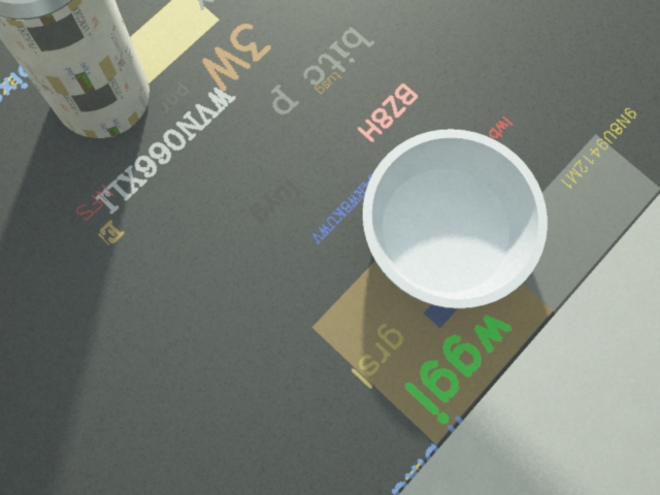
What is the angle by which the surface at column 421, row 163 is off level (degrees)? 67 deg.
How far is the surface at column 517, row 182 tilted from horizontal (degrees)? 77 deg.
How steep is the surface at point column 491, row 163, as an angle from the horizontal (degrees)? 73 deg.
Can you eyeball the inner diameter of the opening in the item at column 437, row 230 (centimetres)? 8.5 centimeters.
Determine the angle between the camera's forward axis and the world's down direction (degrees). 14 deg.
